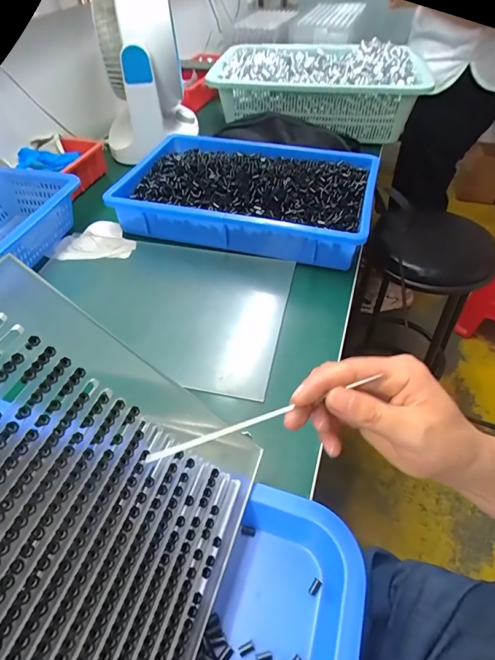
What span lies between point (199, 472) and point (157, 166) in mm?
527

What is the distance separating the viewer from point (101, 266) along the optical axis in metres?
0.542

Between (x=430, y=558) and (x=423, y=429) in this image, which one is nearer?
(x=423, y=429)

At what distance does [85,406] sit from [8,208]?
0.520 m

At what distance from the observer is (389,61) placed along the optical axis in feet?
2.728

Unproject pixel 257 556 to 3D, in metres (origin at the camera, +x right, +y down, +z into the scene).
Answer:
(0.007, 0.173, 0.296)

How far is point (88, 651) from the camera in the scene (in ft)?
0.635

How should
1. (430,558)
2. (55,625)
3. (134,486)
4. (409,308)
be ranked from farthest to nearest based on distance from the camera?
1. (409,308)
2. (430,558)
3. (134,486)
4. (55,625)

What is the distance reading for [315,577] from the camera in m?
0.281

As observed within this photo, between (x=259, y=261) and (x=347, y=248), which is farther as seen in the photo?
(x=259, y=261)

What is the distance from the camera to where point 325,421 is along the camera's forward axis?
0.802ft

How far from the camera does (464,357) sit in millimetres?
1411

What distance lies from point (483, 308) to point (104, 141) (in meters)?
1.297

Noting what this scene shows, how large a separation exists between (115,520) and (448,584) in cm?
35.8

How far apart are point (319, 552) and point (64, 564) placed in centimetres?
17.9

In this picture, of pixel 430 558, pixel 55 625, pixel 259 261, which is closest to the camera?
pixel 55 625

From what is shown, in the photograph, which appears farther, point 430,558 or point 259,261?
point 430,558

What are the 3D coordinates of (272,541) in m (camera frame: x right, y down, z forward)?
(0.020, 0.164, 0.300)

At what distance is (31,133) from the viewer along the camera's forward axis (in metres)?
0.745

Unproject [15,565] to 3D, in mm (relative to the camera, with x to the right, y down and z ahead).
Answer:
(-112, 113, 186)

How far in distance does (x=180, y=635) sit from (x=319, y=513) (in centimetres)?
11.7

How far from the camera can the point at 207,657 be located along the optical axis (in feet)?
0.812

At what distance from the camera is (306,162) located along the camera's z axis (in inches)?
24.41
